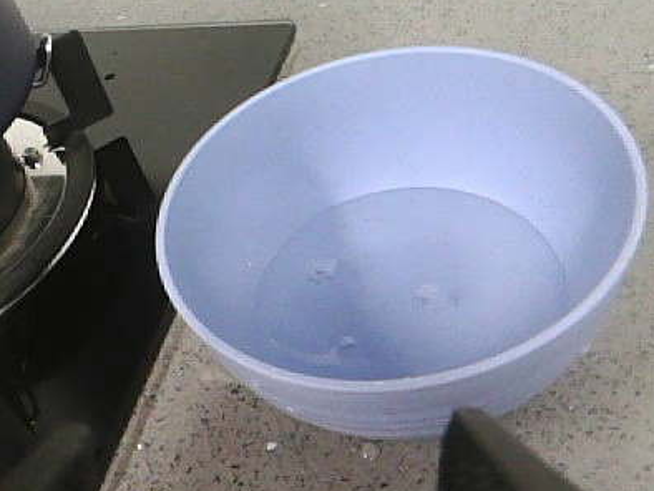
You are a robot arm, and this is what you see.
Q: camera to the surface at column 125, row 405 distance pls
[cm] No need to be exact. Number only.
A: 30
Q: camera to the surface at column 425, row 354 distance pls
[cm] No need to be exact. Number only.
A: 29
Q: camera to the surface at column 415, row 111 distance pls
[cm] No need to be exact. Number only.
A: 31
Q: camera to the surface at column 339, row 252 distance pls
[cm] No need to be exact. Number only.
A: 32
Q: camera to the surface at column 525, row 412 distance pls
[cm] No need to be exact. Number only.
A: 28
